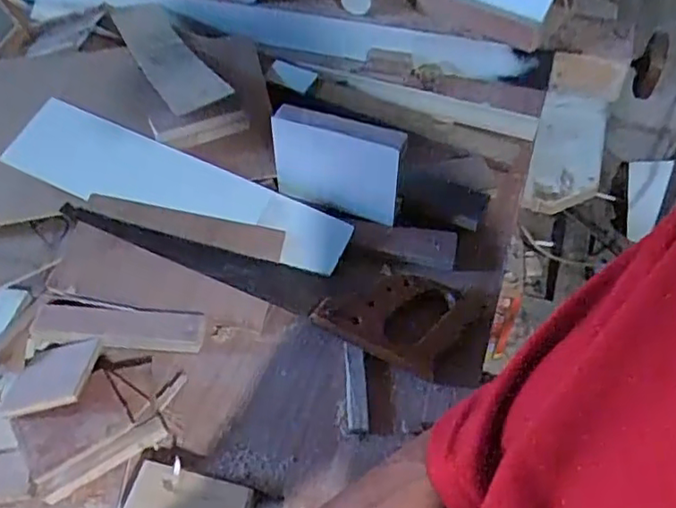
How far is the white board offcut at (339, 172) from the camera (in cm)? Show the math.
Edge pixels: (273, 148), (398, 180)
True size ≈ 14.2 cm
Size in pixels = sqrt((398 - 273)^2 + (180 - 148)^2) = 129 px
Focal length ≈ 620 px
Depth = focal length * true size / size in pixels = 620 * 14.2 / 129 = 68.2 cm
